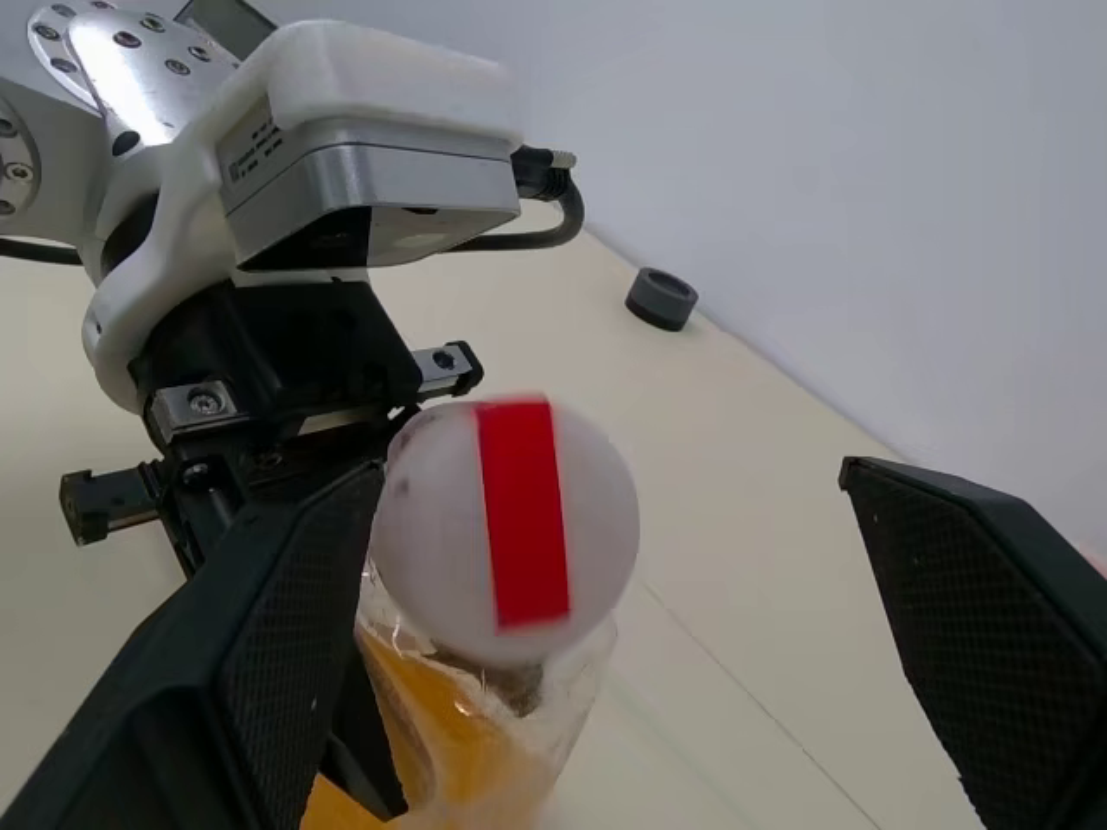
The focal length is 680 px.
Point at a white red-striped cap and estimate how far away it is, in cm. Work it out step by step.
Location: (504, 528)
Opposite edges: (504, 400), (504, 663)
Span in pixels = 663 - 400 = 263 px
True span ≈ 4.4 cm
Distance from the camera = focal length × true span / span in pixels = 680 × 4.4 / 263 = 11.4 cm
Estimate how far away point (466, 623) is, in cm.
10.9
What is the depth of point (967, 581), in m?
0.074
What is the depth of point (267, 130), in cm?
10.0
